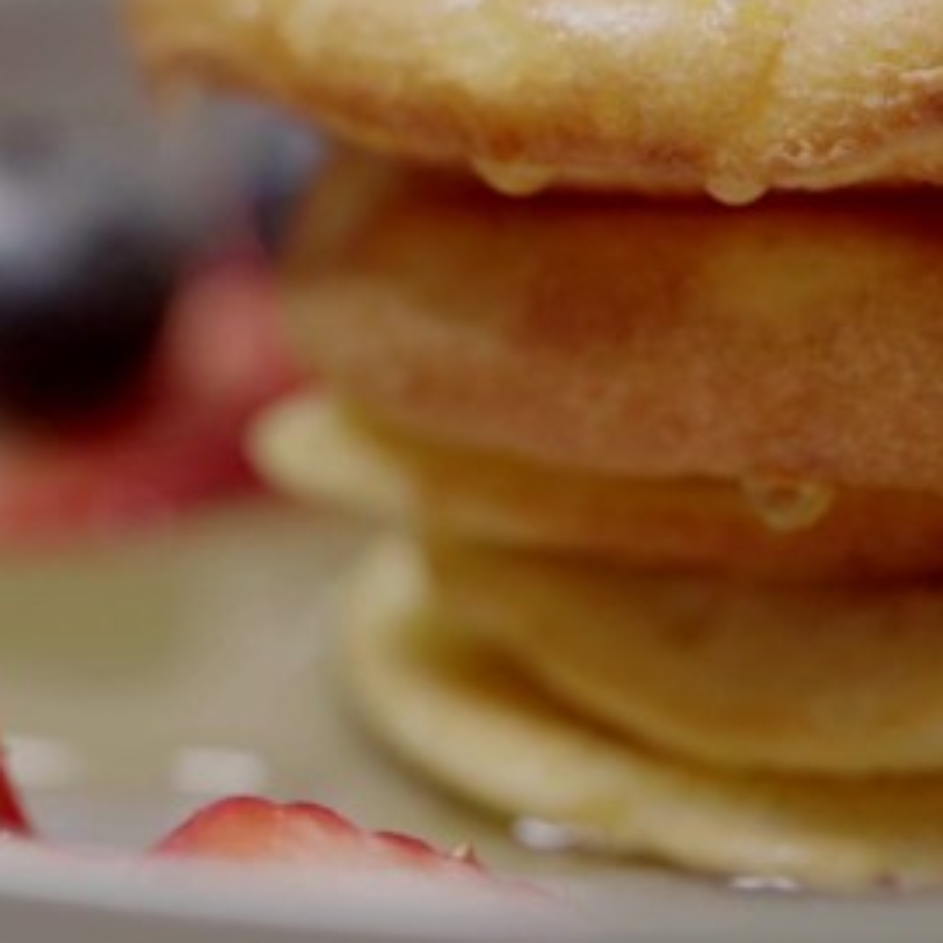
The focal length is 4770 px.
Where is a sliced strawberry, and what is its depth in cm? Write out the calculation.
Pixel: (304, 840)
Edge pixels: (168, 833), (478, 861)
Apparent size = √((478 − 168)² + (861 − 833)²) = 311 px
Physical size ≈ 1.5 cm
Distance from the camera = focal length × physical size ÷ apparent size = 4770 × 1.5 ÷ 311 = 23.0 cm
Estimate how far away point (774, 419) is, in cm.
24.3
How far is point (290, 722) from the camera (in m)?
0.287
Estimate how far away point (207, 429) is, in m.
0.340
